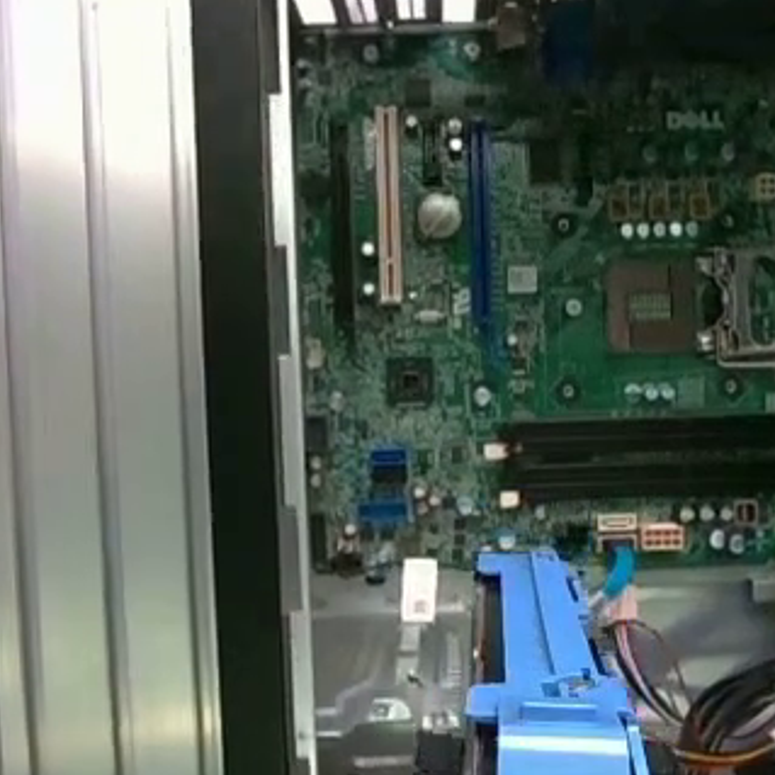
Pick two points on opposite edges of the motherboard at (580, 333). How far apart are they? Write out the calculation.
Real size ~ 21.6 cm
Edges: (575, 74), (586, 554)
Size in the image = sqrt((586 - 575)**2 + (554 - 74)**2) = 480 px
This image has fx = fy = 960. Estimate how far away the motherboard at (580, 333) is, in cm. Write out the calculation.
Distance = focal length * real size / size in the image = 960 * 21.6 / 480 = 43.2 cm
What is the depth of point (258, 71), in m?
0.274
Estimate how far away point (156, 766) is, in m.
0.454
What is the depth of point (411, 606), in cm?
37.7
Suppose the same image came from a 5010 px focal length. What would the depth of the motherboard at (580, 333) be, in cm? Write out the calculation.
Distance = focal length * real size / size in the image = 5010 * 21.6 / 480 = 225.4 cm
